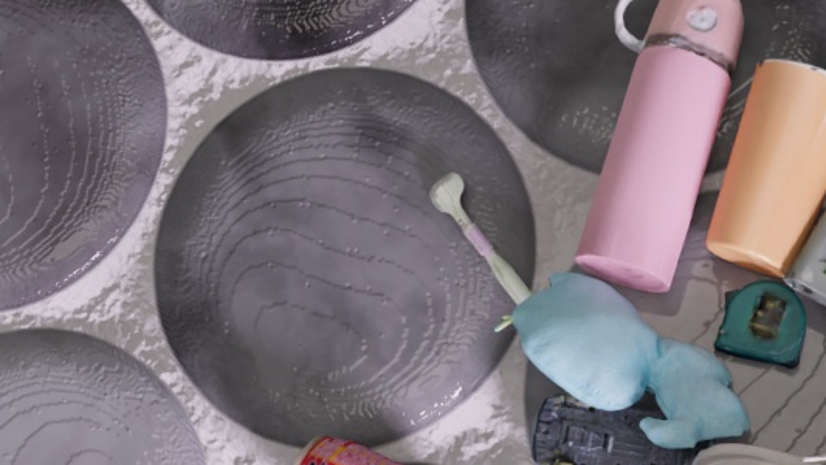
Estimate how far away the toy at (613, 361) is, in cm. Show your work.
Edge pixels: (529, 295), (741, 436)
Physical size ≈ 16.2 cm
Apparent size = √((741 − 529)² + (436 − 295)²) = 255 px
Focal length ≈ 1420 px
Depth = focal length × physical size ÷ apparent size = 1420 × 16.2 ÷ 255 = 90.2 cm
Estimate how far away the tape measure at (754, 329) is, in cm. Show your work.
Edge pixels: (723, 310), (806, 331)
Physical size ≈ 5.6 cm
Apparent size = √((806 − 723)² + (331 − 310)²) = 86 px
Depth = focal length × physical size ÷ apparent size = 1420 × 5.6 ÷ 86 = 92.5 cm
